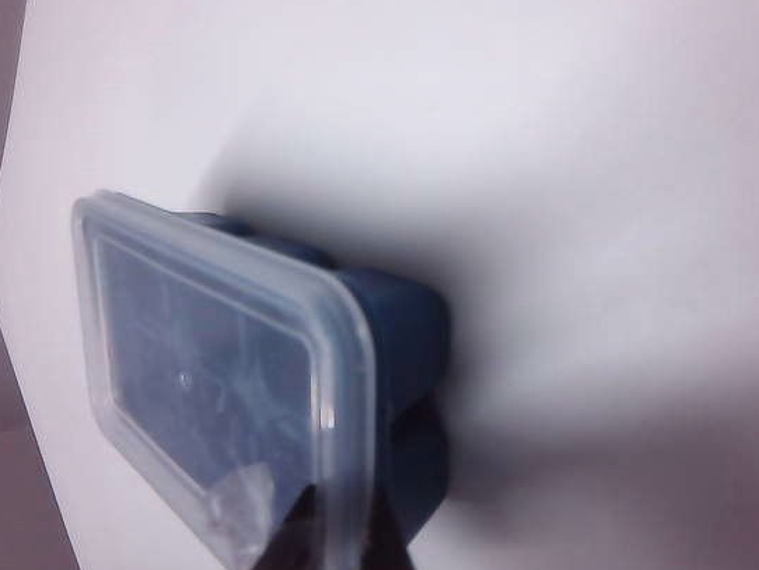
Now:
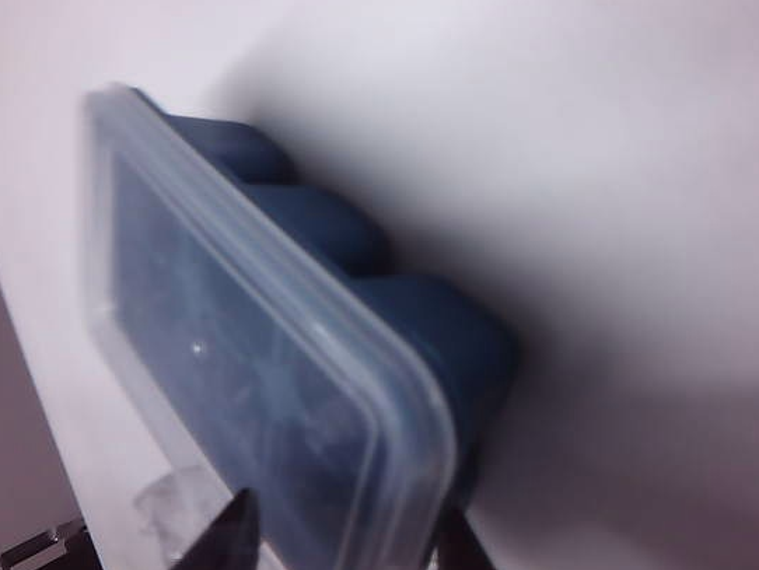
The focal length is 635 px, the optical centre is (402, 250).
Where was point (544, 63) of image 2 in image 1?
[397, 163]
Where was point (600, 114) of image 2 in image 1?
[435, 192]
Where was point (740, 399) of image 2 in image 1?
[565, 393]
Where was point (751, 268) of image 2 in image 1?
[545, 285]
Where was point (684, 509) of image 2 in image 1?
[557, 504]
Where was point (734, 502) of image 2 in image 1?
[586, 486]
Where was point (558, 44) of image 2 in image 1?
[402, 148]
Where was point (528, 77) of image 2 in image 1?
[389, 174]
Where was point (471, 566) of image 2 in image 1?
on the gripper
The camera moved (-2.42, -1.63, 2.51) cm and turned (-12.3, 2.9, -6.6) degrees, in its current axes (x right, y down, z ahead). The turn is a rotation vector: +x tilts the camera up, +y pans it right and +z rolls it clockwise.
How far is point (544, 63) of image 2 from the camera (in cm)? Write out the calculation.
Match in image 1: (397, 163)
Lens distortion: small
Corrected for the turn = (397, 163) rotated by (12.3, -2.9, 6.6) degrees = (382, 16)
Shift in x = 382 − 544 = -162 px
Pixels from centre = 382 − 402 = -20 px
Depth = (focal length × move right − pixels from centre × move ahead) / shift = (635 × (-2.42) − (-20) × 2.51) / (-162) = (-1536.7 − (-50.2)) / (-162) = -1486.5 / (-162) = 9.2 cm
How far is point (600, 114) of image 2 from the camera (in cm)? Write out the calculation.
Match in image 1: (435, 192)
Lens distortion: small
Corrected for the turn = (435, 192) rotated by (12.3, -2.9, 6.6) degrees = (418, 53)
Shift in x = 418 − 600 = -182 px
Pixels from centre = 418 − 402 = 16 px
Depth = (focal length × move right − pixels from centre × move ahead) / shift = (635 × (-2.42) − 16 × 2.51) / (-182) = (-1536.7 − 40.16) / (-182) = -1576.86 / (-182) = 8.7 cm
